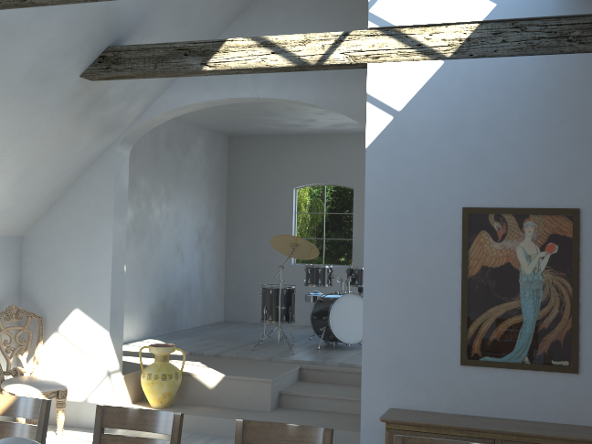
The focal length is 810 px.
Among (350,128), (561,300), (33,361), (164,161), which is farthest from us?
(350,128)

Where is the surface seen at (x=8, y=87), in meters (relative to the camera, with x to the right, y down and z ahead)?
(-2.11, -0.99, 5.90)

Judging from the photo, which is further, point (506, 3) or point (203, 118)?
point (203, 118)

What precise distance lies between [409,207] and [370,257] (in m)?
0.44

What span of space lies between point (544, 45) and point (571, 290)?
160 cm

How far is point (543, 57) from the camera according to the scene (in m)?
5.30

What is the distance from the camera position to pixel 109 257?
25.3ft

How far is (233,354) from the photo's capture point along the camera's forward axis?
9.30 m

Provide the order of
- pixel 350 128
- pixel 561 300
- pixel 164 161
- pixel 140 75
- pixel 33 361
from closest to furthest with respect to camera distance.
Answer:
1. pixel 561 300
2. pixel 140 75
3. pixel 33 361
4. pixel 164 161
5. pixel 350 128

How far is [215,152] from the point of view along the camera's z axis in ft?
40.9

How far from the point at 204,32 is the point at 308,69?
1.61 m

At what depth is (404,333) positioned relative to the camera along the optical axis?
554 centimetres

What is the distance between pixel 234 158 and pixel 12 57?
7.33 m

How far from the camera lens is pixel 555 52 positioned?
529cm

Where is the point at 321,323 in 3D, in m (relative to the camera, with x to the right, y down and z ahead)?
(0.31, 1.25, 10.03)

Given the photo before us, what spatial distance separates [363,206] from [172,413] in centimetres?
856

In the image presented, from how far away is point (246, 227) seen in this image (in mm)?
12812

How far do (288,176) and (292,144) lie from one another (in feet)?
1.65

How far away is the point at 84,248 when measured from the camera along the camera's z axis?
779 cm

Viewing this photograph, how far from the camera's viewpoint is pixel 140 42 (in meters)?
6.60

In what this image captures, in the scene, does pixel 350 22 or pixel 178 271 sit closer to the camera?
pixel 350 22

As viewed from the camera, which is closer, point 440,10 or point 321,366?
point 440,10

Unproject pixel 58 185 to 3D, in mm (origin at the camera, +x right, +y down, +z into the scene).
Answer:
(-2263, -343, 7661)
